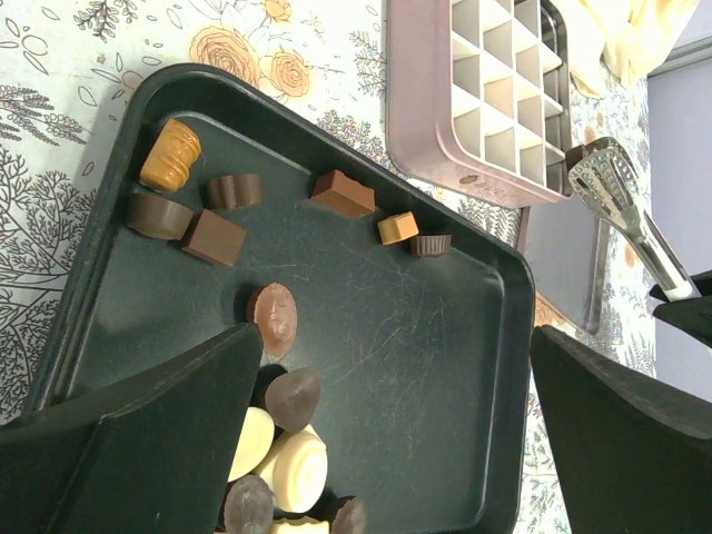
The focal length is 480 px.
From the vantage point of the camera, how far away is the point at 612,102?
2.140 ft

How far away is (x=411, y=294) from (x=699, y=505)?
281mm

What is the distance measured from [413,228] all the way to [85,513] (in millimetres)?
265

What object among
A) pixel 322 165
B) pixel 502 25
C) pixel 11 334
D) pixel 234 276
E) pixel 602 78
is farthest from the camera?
pixel 602 78

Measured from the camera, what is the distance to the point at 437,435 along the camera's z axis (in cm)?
34.9

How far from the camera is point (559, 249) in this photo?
1.633 ft

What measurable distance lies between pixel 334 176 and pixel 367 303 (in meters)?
0.09

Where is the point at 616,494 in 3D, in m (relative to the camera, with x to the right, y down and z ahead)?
(0.050, 0.044, 0.086)

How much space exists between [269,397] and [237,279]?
0.206 feet

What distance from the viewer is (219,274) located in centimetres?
25.0

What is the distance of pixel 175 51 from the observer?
0.803 ft

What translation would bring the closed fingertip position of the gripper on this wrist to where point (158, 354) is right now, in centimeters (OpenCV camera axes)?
(-10.2, 2.0, 7.9)

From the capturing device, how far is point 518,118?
39.7 centimetres

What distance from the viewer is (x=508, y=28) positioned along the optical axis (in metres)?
0.37

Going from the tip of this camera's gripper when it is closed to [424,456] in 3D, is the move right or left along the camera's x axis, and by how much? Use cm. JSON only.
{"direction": "right", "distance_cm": 3.7}

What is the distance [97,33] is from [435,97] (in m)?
0.18

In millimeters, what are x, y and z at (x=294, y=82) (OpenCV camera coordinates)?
(-36, -110, 291)

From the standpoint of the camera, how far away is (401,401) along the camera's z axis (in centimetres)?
32.6

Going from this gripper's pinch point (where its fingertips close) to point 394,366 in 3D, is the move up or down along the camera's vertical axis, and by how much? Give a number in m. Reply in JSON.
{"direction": "down", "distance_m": 0.047}

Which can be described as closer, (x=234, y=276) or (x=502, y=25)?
(x=234, y=276)

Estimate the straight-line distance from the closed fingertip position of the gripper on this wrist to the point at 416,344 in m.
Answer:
0.20

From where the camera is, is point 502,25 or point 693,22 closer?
point 502,25

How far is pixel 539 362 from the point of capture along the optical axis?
136mm

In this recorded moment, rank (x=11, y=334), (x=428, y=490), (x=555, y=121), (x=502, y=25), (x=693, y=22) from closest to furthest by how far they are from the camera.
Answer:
(x=11, y=334) < (x=428, y=490) < (x=502, y=25) < (x=555, y=121) < (x=693, y=22)

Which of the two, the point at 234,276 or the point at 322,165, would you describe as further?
the point at 322,165

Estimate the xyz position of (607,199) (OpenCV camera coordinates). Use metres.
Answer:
(0.203, -0.054, 0.367)

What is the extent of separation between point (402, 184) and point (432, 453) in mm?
195
